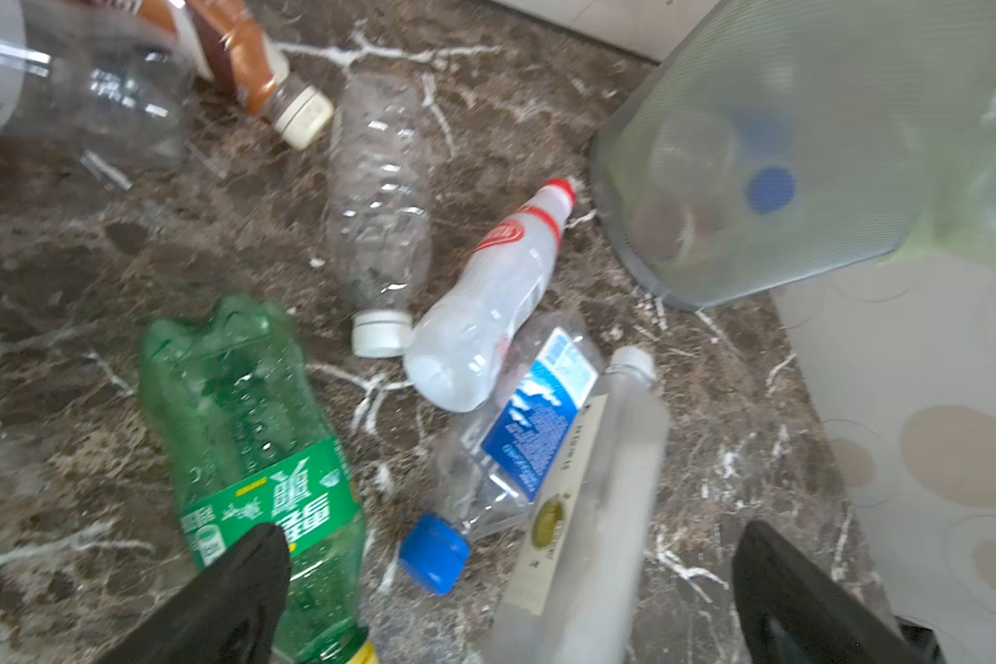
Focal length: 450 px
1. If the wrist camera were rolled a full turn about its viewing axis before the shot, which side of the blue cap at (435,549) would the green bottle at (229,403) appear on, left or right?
Left
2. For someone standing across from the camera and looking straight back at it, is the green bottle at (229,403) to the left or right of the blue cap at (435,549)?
Right
